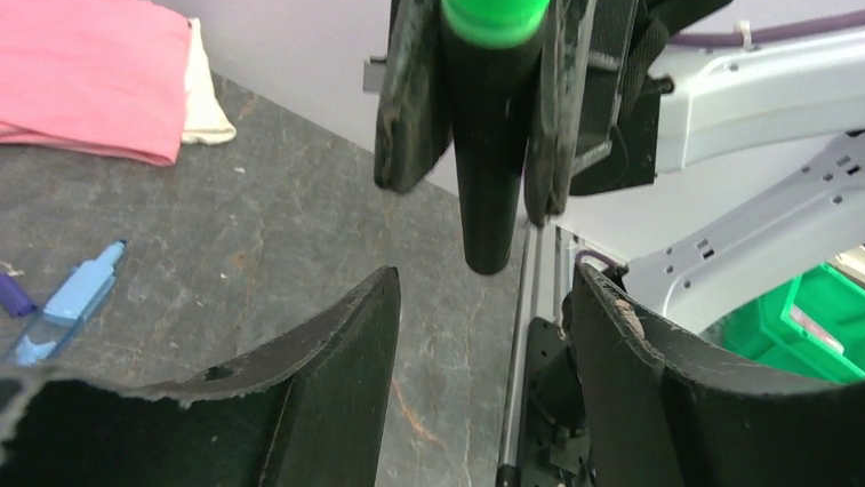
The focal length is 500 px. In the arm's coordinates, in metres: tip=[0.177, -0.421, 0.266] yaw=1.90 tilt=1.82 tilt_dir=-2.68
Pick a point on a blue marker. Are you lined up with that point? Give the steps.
Blue marker: at (74, 296)
Spot straight below the gripper: below the image
Error right in the image ≈ -0.193 m
Error up in the image ≈ 0.125 m
Image right, in the arm's axes = (cos(yaw), sin(yaw)) = (cos(1.90), sin(1.90)) = (-0.323, 0.946)
Image up, in the arm's axes = (-sin(yaw), cos(yaw)) = (-0.946, -0.323)
Move = error right × image right + error up × image up = -0.193 × (-0.323, 0.946) + 0.125 × (-0.946, -0.323) = (-0.056, -0.223) m
Target = tip + move = (0.177, -0.421) + (-0.056, -0.223) = (0.121, -0.644) m
Length of the move = √((-0.056)² + (-0.223)²) = 0.230 m
Lined up (within 0.02 m)? 0.230 ≥ 0.02, so no
